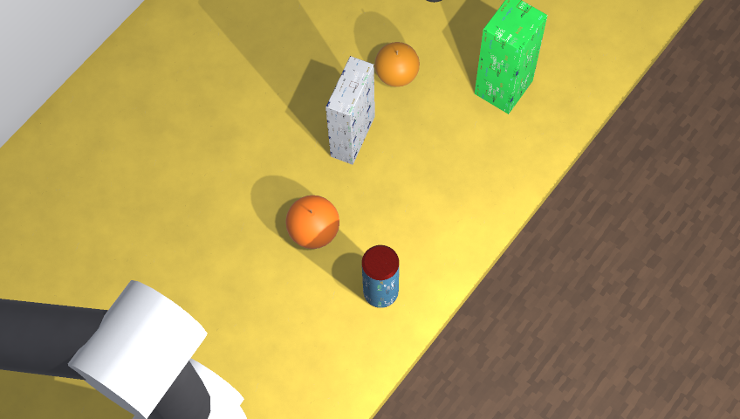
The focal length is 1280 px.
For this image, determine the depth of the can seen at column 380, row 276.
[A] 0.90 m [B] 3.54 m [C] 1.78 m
C

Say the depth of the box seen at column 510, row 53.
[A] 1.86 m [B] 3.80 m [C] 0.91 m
A

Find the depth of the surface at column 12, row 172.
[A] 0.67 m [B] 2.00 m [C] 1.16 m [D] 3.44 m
B

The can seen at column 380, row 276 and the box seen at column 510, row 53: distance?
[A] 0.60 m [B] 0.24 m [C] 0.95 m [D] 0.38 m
D

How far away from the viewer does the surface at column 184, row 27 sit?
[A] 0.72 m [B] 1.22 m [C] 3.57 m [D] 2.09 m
D

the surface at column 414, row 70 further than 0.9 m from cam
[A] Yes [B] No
A

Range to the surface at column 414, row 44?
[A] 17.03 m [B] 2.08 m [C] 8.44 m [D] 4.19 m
B

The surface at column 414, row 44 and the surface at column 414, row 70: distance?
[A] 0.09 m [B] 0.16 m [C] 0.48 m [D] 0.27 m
A

